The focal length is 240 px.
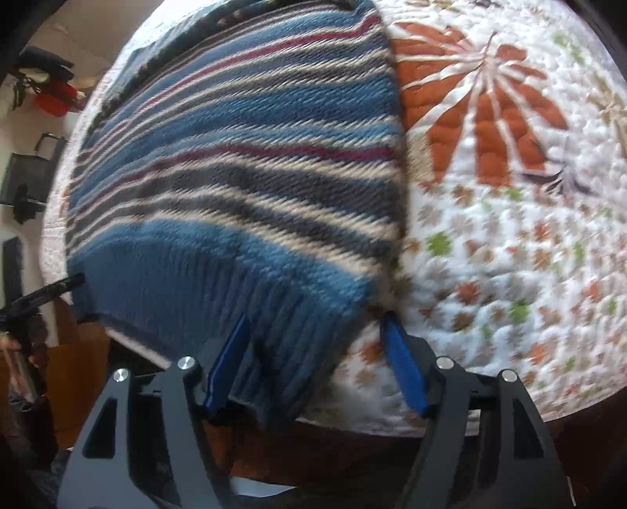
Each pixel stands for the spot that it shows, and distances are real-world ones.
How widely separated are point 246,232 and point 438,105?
13.7 centimetres

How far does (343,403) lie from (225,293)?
91mm

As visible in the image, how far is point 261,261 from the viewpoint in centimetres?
12.0

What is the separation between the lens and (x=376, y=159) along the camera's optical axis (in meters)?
0.111

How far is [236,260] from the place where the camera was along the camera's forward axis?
12.4 cm

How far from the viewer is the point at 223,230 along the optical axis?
127mm

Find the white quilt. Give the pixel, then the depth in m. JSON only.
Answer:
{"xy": [510, 235], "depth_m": 0.094}

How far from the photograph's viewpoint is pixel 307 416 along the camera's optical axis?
12.8 cm

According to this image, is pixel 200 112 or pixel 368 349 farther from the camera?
pixel 200 112

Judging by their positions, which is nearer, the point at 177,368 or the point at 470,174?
the point at 177,368

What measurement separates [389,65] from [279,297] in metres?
0.160

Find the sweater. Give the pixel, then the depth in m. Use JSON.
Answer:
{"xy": [235, 164], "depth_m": 0.133}

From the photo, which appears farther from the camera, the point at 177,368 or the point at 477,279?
the point at 477,279

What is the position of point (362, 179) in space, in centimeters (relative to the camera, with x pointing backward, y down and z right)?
(-11.3, -3.9, 2.4)

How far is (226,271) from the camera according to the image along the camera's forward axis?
125 mm

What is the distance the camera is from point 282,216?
0.402ft

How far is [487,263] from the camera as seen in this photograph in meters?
0.097

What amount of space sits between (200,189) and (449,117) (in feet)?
0.529

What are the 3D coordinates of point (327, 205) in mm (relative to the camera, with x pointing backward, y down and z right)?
(-118, -26, 6)
